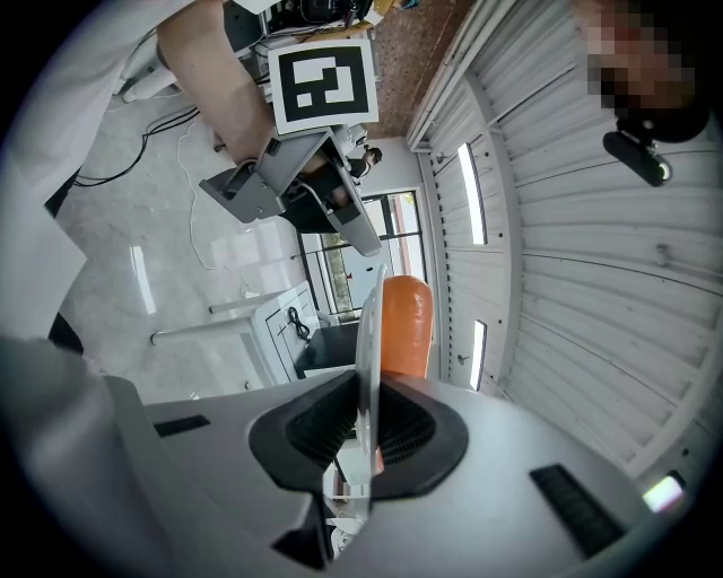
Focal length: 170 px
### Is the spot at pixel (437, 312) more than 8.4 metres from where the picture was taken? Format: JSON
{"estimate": false}

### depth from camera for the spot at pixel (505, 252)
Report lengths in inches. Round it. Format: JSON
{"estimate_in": 60}

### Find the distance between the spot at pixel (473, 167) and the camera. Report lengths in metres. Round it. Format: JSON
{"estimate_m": 1.45}

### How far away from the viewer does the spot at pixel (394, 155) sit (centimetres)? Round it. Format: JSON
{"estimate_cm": 299}

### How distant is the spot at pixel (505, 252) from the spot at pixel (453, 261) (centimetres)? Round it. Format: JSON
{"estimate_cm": 154}

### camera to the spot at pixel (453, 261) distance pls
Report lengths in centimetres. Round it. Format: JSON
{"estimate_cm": 305}

